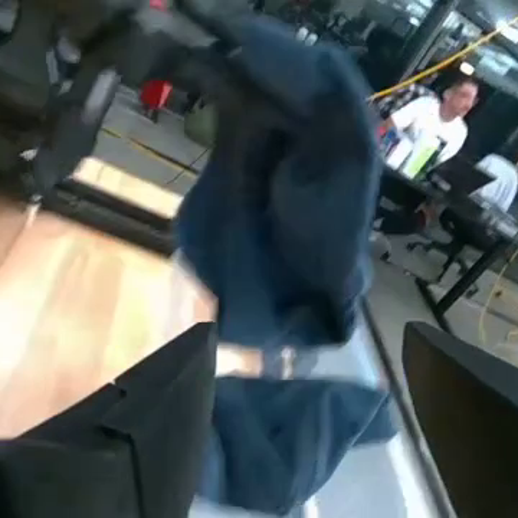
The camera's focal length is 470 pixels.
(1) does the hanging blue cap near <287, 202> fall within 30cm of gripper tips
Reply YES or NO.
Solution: YES
